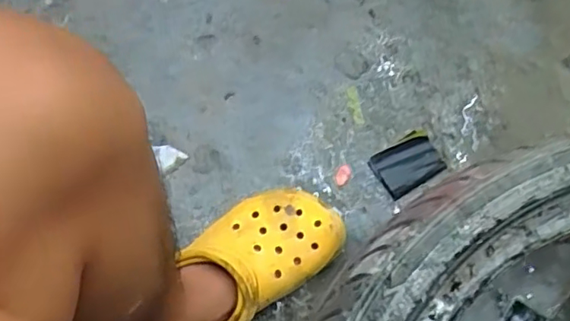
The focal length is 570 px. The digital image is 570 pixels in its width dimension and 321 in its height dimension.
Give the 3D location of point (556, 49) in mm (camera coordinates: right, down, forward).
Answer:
(327, -133, 680)

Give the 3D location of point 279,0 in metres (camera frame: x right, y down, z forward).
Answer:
(-0.007, -0.199, 0.703)

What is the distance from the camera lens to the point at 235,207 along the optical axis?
0.605m

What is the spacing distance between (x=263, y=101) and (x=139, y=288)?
1.285ft

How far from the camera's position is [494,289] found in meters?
0.606

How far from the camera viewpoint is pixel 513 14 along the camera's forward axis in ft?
2.264

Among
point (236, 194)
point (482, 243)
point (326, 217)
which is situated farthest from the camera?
point (236, 194)

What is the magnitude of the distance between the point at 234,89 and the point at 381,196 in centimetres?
21.1

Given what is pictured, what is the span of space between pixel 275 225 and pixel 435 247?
22.3cm

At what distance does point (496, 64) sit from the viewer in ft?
2.214

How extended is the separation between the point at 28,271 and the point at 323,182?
466 millimetres

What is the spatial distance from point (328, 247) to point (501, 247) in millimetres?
212

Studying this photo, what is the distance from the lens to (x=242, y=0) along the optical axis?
0.699 meters

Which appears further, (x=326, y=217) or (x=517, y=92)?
(x=517, y=92)

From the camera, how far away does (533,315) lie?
602 millimetres

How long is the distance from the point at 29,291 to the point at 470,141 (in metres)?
0.561

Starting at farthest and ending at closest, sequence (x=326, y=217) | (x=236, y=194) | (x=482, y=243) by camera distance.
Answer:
(x=236, y=194), (x=326, y=217), (x=482, y=243)

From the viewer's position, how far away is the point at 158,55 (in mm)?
658

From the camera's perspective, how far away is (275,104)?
0.663 meters

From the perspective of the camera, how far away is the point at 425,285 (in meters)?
0.386

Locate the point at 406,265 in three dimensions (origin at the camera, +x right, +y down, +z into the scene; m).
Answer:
(0.085, 0.073, 0.396)

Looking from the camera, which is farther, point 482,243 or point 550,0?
point 550,0

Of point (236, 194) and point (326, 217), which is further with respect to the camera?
point (236, 194)
